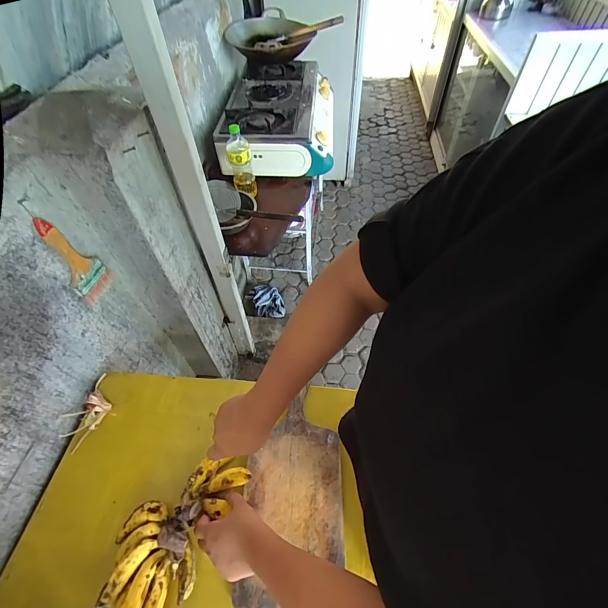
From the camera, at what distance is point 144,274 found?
2.597 feet

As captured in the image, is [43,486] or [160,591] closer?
[160,591]

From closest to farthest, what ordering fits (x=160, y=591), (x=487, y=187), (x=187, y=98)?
(x=487, y=187)
(x=160, y=591)
(x=187, y=98)

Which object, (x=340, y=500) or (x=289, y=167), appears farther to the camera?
(x=289, y=167)

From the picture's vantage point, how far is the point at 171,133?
0.69 m

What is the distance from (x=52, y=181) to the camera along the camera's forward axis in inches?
22.83

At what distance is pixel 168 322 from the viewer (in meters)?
0.97

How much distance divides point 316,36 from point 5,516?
2111mm

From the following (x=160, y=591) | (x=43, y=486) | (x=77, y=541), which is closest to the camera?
(x=160, y=591)

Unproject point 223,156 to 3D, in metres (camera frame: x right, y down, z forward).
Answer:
(-0.310, -0.563, 1.200)

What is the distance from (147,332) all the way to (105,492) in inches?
17.75

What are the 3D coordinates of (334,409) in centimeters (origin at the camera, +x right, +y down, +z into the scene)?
(6.3, 21.7, 64.8)

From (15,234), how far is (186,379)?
40.0 cm

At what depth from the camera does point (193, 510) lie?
1.627 ft

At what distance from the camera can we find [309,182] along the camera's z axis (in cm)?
125.1

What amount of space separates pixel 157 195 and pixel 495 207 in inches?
28.40

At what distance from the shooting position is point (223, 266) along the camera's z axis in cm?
102.3

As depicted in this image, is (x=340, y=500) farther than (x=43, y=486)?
No

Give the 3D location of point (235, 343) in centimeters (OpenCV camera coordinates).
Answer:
(-31.2, 18.1, 143.8)

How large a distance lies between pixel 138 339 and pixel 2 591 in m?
0.53

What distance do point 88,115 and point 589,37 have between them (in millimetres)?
2114

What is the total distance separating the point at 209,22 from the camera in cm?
131.8

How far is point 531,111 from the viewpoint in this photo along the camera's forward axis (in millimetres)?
1568
